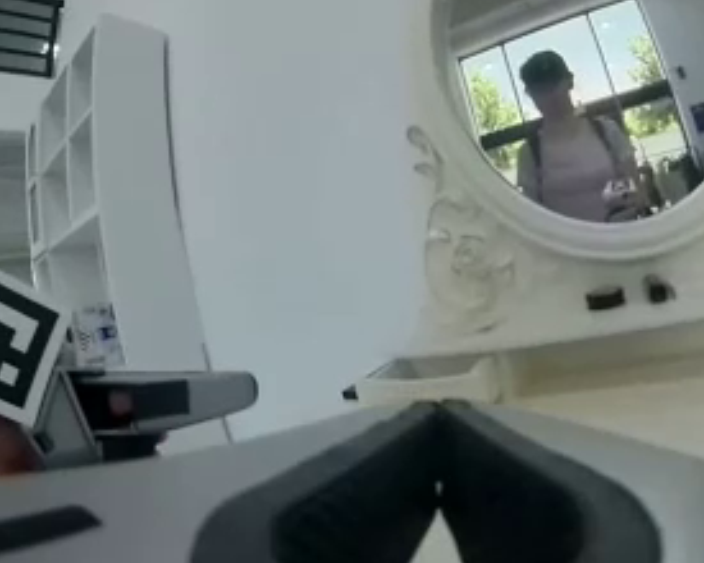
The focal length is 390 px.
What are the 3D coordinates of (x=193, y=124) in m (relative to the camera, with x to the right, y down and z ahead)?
(-0.492, -0.449, 1.100)

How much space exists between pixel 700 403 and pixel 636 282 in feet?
0.61

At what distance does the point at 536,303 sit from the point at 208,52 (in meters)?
1.10

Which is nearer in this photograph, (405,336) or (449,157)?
(449,157)

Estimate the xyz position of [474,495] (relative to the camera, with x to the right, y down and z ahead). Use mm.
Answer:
(28, 55, 92)

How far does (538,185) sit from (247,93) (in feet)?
2.50

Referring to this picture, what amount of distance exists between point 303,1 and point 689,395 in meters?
0.99

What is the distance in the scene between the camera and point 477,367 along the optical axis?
16.63 inches

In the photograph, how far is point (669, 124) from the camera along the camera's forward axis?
0.36 metres

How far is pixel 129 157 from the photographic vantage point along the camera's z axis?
1098 mm

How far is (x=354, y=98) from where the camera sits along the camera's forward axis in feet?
2.29

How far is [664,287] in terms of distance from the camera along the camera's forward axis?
1.159 ft

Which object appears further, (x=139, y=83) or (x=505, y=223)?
(x=139, y=83)

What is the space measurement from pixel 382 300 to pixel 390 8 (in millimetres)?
554

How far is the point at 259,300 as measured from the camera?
100.3 cm

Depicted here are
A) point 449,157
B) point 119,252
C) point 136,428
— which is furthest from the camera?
point 119,252

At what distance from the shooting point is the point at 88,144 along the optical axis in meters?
1.11

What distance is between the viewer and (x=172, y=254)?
1191 millimetres

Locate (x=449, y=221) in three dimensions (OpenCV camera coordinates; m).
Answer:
(0.148, -0.090, 0.577)

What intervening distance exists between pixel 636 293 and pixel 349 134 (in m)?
0.57

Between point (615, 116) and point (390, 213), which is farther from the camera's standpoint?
point (390, 213)

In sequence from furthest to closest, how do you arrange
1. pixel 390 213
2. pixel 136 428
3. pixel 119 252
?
1. pixel 119 252
2. pixel 390 213
3. pixel 136 428

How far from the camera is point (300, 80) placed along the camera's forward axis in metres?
0.78
